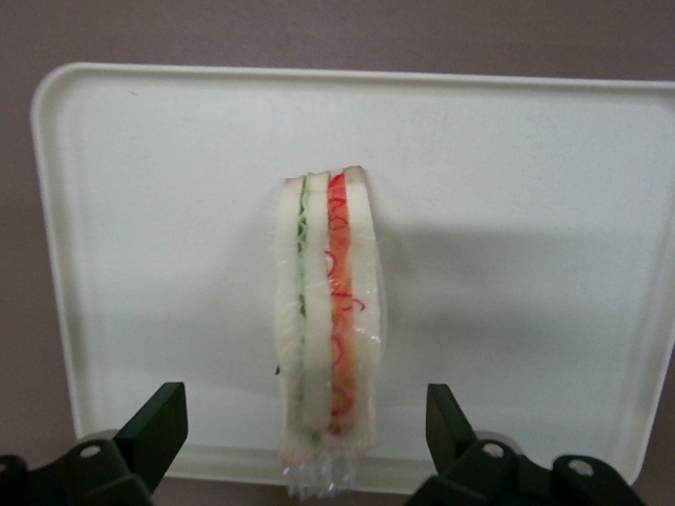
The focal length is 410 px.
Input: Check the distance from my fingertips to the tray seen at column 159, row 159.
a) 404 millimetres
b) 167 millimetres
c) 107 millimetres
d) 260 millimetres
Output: b
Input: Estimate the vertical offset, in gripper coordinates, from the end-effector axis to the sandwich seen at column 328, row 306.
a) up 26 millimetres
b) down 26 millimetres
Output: a
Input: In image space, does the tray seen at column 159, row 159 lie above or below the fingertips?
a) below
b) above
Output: b
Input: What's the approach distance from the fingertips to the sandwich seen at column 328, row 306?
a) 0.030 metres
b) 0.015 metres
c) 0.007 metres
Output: a
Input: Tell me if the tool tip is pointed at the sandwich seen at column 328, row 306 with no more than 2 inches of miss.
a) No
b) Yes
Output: b
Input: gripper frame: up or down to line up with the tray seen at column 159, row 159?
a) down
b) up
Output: b
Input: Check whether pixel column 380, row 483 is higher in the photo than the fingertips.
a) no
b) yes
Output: a
